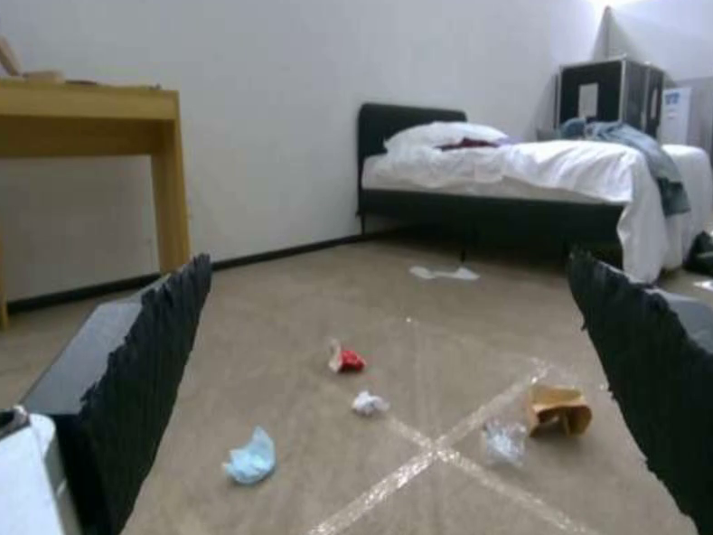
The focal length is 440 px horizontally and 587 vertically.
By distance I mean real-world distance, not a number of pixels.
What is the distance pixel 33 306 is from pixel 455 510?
219.2 cm

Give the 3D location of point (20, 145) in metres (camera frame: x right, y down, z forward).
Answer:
(-1.545, -0.423, 2.023)

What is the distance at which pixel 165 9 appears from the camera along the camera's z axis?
2.458m

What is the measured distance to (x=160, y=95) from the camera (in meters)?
2.048

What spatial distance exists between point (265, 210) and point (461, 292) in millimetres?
1406

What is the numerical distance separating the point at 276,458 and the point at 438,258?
2084 millimetres

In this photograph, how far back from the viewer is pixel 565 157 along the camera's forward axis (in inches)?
92.01

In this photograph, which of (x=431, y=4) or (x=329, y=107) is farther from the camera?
(x=431, y=4)

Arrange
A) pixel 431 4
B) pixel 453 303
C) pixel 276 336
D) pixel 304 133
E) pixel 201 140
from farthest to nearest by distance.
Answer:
pixel 431 4, pixel 304 133, pixel 201 140, pixel 453 303, pixel 276 336

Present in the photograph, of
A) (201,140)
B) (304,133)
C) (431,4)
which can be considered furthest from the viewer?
(431,4)

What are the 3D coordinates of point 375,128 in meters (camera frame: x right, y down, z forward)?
(0.156, -0.834, 3.541)

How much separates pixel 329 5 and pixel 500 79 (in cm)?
231.0

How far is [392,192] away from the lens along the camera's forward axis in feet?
10.704

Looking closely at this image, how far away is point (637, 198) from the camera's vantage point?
203.3 centimetres

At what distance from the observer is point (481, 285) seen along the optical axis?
2354 millimetres

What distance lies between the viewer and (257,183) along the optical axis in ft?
9.574

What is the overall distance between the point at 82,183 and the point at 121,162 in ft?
0.689

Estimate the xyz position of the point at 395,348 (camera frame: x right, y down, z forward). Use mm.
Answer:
(145, 224, 1628)

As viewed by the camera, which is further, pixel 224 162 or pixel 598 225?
pixel 224 162

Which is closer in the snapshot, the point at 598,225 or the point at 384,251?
the point at 598,225

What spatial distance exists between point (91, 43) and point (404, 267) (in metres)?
1.912

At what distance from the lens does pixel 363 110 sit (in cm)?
346.8

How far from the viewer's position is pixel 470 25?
430.3cm
